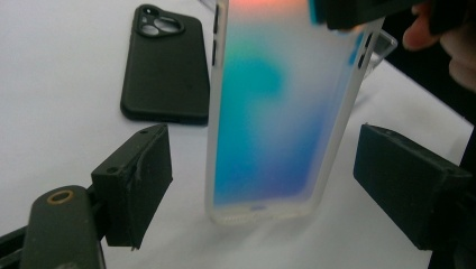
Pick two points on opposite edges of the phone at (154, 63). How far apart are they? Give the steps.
True size ~ 7.4 cm
Edge pixels: (127, 61), (206, 67)
Size in the image = sqrt((206 - 127)**2 + (67 - 61)**2) = 79 px
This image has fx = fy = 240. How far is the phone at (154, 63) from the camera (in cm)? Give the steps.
Depth = focal length * true size / size in the image = 240 * 7.4 / 79 = 22.5 cm
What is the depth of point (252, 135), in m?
0.123
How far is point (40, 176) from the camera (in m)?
0.152
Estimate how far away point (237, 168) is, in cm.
13.0
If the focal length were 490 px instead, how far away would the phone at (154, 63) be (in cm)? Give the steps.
Depth = focal length * true size / size in the image = 490 * 7.4 / 79 = 45.9 cm
